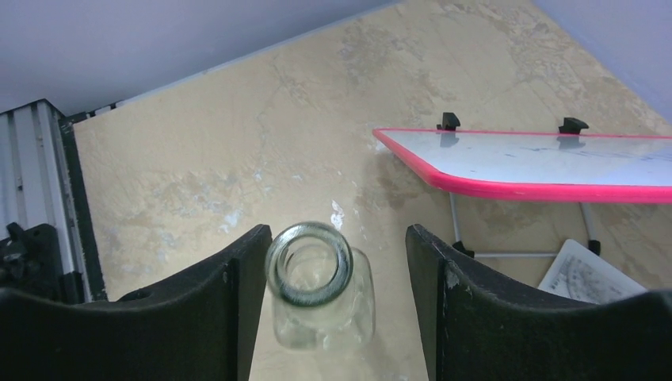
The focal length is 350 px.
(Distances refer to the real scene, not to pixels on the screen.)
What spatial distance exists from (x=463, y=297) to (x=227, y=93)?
1.538ft

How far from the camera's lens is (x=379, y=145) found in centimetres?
43.4

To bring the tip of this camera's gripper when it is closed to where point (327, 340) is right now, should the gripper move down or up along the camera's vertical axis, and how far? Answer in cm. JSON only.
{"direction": "down", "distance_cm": 12.7}

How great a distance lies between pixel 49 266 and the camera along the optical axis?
1.204 feet

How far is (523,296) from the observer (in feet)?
0.242

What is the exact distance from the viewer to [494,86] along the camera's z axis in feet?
1.547

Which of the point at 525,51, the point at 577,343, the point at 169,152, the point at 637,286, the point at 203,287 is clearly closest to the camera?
the point at 577,343

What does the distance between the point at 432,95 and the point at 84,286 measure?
47.7cm

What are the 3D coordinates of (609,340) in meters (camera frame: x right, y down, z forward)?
(0.033, 0.018, 0.042)

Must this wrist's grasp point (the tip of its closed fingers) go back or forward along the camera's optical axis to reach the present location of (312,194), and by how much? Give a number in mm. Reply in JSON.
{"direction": "forward", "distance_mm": 258}

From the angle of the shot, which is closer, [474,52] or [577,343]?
[577,343]

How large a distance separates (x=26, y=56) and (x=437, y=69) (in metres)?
0.527

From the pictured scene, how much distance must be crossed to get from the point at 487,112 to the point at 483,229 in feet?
0.548

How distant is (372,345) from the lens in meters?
0.337

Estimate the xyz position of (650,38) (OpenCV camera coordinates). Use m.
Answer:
(0.385, -0.197, 0.426)

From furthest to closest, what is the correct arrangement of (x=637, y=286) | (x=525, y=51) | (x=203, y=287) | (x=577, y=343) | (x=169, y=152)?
(x=525, y=51) > (x=169, y=152) > (x=637, y=286) > (x=203, y=287) > (x=577, y=343)

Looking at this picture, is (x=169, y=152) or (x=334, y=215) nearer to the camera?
(x=334, y=215)

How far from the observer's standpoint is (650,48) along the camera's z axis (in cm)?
43.0

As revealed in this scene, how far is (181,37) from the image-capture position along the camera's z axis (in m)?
0.481

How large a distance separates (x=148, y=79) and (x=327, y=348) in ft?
1.511

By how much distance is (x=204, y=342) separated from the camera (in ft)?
0.255

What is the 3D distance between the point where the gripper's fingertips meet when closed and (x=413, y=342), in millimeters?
238

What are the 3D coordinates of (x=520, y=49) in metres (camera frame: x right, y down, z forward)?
(0.260, -0.215, 0.500)

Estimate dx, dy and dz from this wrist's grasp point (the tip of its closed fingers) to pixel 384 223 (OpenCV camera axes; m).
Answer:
(0.049, 0.016, 0.241)

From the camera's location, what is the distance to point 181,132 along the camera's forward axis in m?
0.450

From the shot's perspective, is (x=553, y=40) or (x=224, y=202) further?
(x=553, y=40)

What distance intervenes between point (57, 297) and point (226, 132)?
256mm
